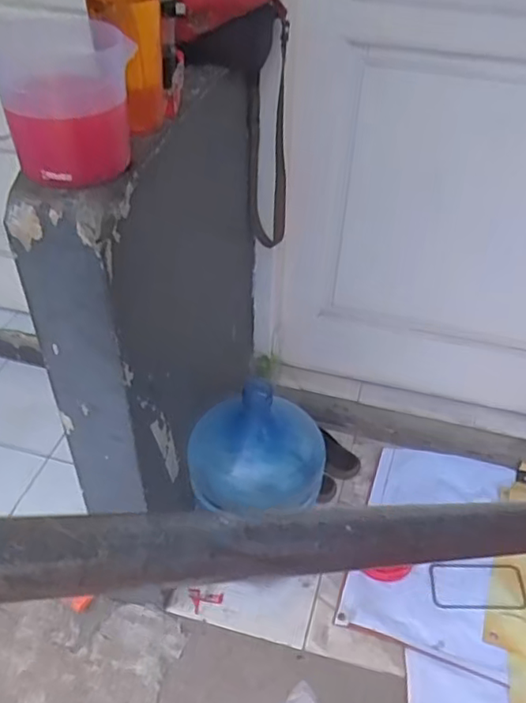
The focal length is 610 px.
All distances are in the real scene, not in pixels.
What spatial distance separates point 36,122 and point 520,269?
114.0 cm

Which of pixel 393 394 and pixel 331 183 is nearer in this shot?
pixel 331 183

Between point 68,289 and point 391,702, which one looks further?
point 391,702

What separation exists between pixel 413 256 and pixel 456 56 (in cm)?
47.1

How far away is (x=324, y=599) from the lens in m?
1.36

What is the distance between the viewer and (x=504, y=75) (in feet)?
3.86

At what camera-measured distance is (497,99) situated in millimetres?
1218

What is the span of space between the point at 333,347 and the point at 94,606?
0.88 m

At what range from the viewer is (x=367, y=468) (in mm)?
1624

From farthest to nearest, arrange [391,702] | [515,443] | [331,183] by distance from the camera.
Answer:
[515,443] > [331,183] > [391,702]

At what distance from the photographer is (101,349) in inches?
32.94

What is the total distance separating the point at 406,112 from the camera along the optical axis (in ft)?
4.27

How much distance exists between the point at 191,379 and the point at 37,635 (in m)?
0.69

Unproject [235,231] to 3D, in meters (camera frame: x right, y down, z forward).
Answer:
(-0.060, -0.263, 1.391)

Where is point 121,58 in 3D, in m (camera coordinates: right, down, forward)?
(-0.158, -0.324, 0.715)

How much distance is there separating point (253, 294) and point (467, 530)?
1.30 metres

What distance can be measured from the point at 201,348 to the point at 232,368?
0.354 ft

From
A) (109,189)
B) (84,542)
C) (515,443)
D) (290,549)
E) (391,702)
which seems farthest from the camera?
(515,443)

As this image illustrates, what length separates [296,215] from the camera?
1.49 meters

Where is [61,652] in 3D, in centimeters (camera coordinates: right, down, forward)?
(-44.3, 66.0, 129.9)

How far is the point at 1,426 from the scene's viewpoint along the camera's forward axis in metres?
1.74

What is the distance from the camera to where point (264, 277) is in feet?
5.04

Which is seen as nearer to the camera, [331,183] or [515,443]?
[331,183]
